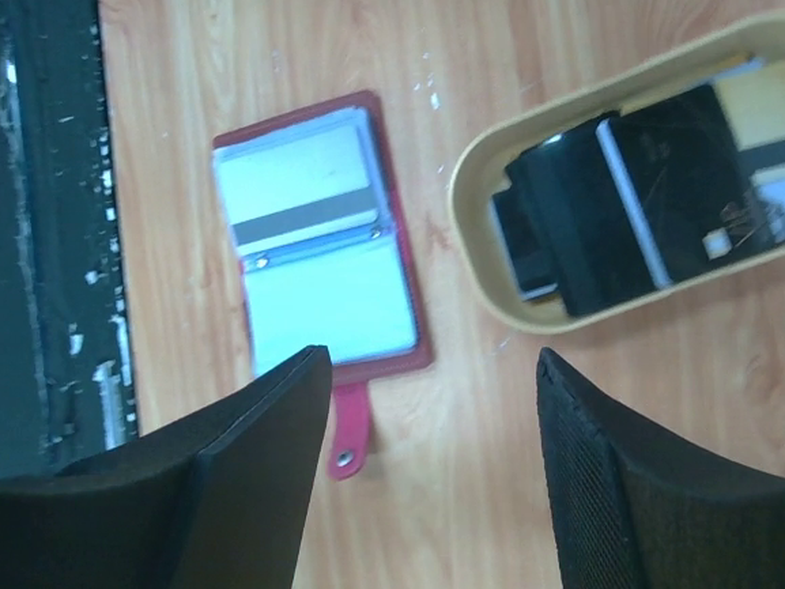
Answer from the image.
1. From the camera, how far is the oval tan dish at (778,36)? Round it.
I'd estimate 11 in.
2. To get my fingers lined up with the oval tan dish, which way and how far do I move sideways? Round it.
My estimate is 6 in right.
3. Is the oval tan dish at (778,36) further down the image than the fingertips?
No.
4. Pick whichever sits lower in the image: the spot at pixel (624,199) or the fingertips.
In the image, the fingertips appear lower than the spot at pixel (624,199).
